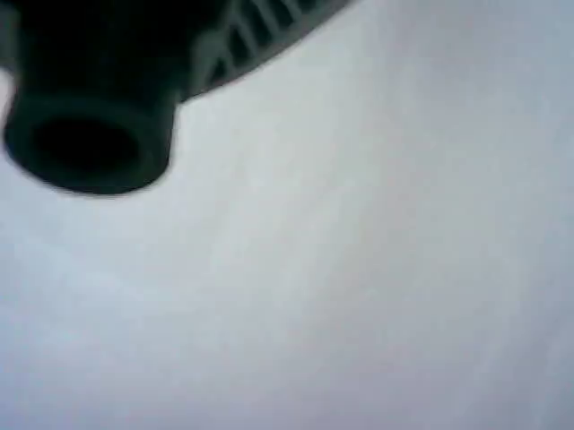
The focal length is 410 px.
distance from camera to the surface at (120, 414):
26.1 cm
measured depth of the surface at (91, 203):
22.9 cm
distance from camera to the surface at (14, 383):
25.6 cm
the surface at (274, 75) or the surface at (270, 417) farther away:
the surface at (270, 417)
spatial distance the surface at (91, 203) to the surface at (120, 414):
13.8 cm
